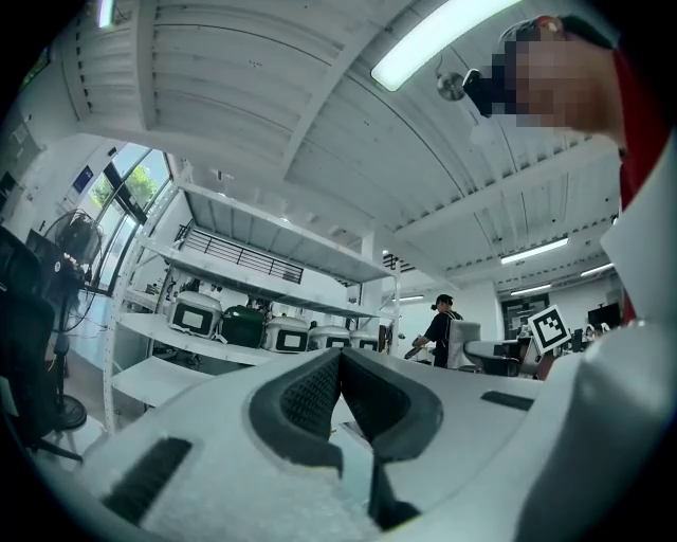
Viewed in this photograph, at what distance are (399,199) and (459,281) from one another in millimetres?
3555

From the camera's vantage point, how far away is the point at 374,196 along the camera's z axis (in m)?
2.045

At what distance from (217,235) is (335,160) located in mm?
1486

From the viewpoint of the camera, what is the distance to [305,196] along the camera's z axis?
1894 millimetres

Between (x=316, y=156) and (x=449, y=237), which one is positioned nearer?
(x=316, y=156)

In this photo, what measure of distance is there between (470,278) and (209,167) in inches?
229.08

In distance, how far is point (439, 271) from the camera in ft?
11.798

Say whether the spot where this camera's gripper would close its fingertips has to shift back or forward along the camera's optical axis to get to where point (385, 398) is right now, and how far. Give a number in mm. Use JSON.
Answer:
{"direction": "back", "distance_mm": 46}

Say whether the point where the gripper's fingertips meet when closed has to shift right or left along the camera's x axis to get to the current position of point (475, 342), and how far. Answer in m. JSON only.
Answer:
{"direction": "right", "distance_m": 0.249}

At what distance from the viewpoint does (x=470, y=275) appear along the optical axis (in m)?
3.400

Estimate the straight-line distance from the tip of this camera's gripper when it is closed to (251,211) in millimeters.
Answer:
1076

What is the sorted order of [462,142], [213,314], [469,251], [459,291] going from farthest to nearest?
[459,291]
[469,251]
[462,142]
[213,314]

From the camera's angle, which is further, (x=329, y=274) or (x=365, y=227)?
(x=365, y=227)

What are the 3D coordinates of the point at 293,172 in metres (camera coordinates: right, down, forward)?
(-0.563, -1.232, 1.804)

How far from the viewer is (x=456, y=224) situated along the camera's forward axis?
2.206 meters

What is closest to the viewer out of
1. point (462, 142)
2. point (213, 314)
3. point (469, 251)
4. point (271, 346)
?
point (213, 314)

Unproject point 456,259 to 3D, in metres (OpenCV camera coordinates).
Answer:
(2.742, -0.207, 3.187)

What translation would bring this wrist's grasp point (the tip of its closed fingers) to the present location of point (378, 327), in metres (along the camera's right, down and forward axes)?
(0.484, 0.667, 1.739)

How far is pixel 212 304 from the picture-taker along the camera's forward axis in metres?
0.827

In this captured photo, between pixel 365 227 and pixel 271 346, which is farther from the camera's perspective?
pixel 365 227

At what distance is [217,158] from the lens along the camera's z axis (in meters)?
1.306

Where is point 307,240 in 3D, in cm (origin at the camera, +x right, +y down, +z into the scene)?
(-23.7, -21.7, 120.8)

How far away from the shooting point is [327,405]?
0.275ft

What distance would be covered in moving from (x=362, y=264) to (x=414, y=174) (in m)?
1.271

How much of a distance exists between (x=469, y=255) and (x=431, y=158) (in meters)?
2.612

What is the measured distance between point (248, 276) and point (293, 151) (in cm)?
131.3

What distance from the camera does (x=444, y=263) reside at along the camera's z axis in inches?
135.13
